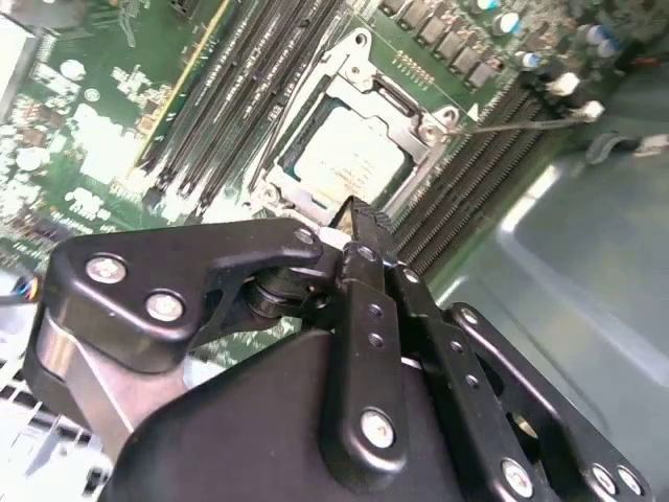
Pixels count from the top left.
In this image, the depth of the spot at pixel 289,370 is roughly 77 millimetres.
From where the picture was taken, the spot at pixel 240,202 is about 211 millimetres away.
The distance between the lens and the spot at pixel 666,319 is 142 millimetres.
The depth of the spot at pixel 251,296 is 113 millimetres.
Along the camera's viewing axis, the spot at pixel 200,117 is 189 millimetres out.
